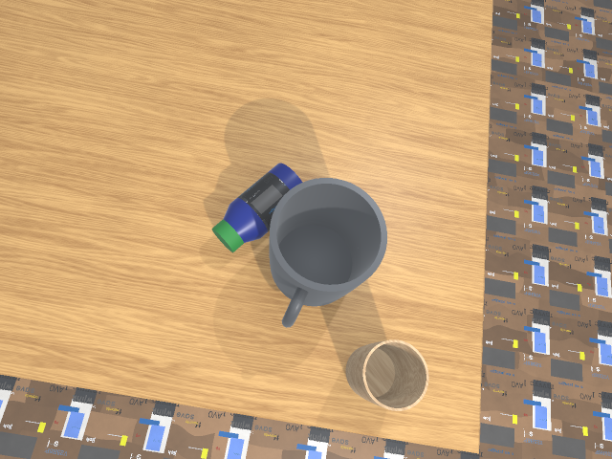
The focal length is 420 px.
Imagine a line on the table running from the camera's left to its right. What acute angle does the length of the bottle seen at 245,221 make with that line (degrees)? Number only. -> 45
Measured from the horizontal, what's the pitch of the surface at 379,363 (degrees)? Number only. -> 0
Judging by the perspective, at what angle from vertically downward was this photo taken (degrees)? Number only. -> 18
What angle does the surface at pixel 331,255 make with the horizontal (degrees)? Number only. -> 0
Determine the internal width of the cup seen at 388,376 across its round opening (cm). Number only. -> 4.7
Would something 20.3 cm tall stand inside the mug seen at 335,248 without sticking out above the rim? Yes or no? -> no
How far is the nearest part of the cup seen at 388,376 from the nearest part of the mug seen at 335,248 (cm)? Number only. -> 4.5
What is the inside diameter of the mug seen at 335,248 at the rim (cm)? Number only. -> 8.0
